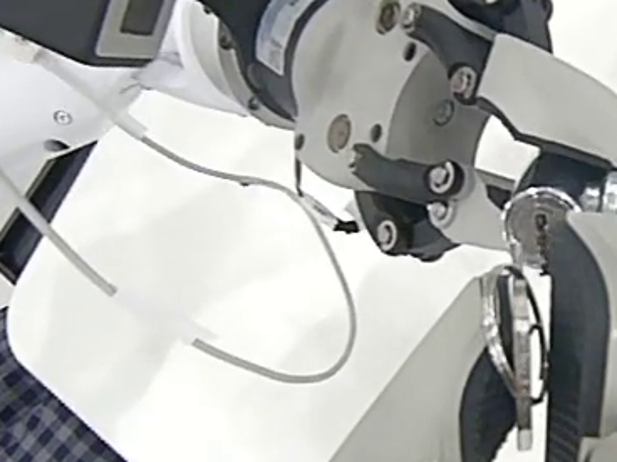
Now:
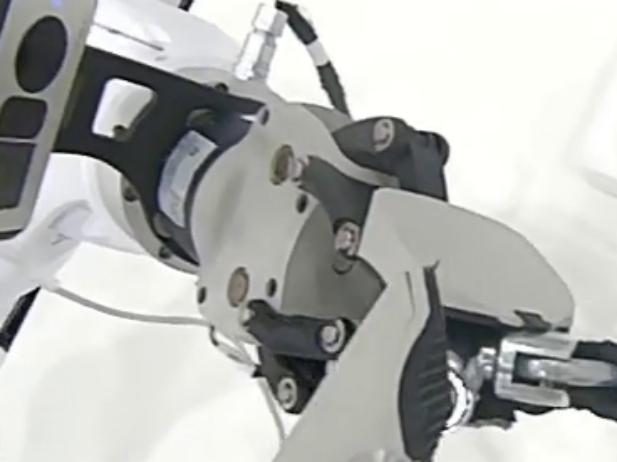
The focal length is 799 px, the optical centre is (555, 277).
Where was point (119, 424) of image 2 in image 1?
[156, 313]
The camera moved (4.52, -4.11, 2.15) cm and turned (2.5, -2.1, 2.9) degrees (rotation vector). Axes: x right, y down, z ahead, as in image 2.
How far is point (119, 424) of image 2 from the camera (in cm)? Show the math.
Same point in image 1: (156, 313)
Lens distortion: small
Without the rotation = (156, 313) rotated by (-2.5, 2.1, -2.9) degrees = (194, 366)
Disparity in x = 194 − 119 = 75 px
Pixels from centre = 194 − 555 = -361 px
Depth = (focal length × move right − pixels from centre × move ahead) / disparity = (799 × 4.52 − (-361) × 2.15) / 75 = (3611.48 − (-776.15)) / 75 = 4387.63 / 75 = 58.5 cm
